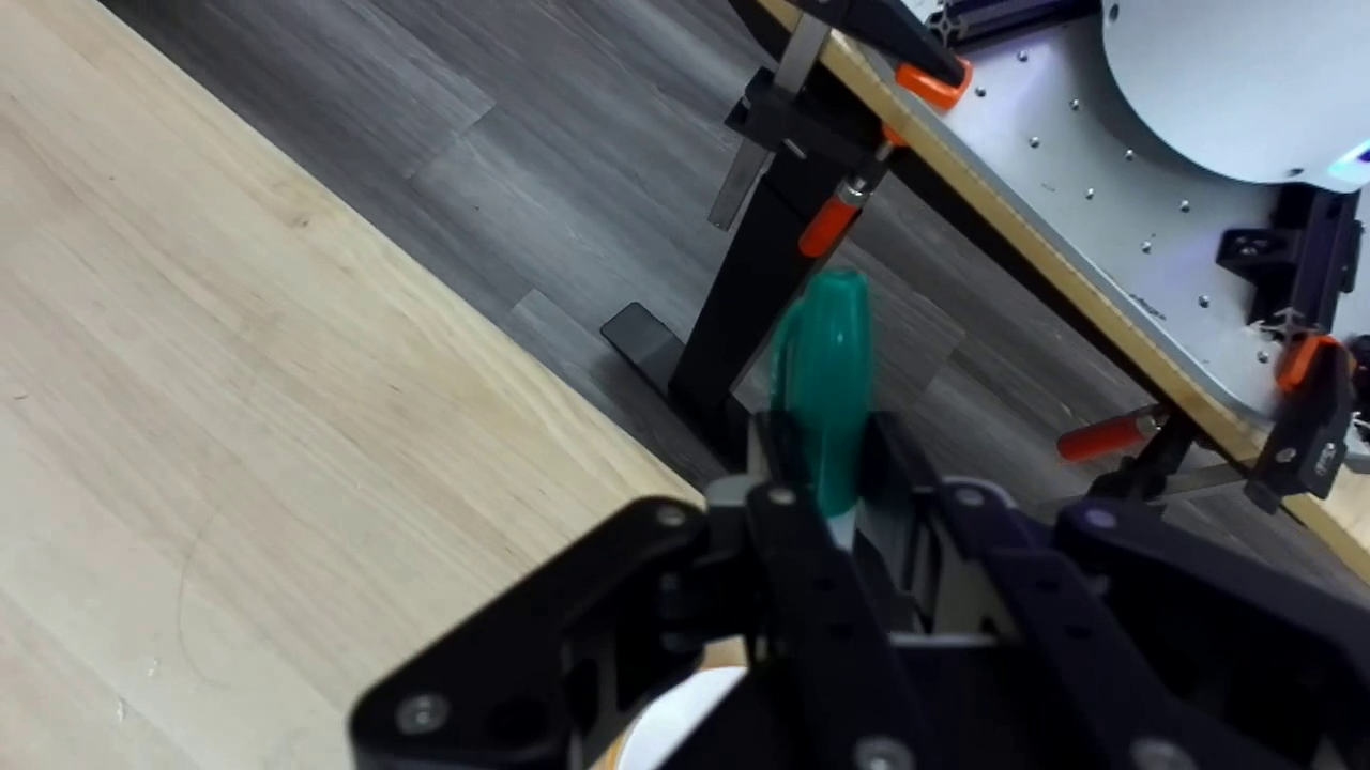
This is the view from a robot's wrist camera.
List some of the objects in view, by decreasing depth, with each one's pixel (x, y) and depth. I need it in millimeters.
- orange handled clamp: [823, 233]; 558 mm
- orange handled clamp: [1117, 433]; 522 mm
- perforated metal plate: [1044, 120]; 425 mm

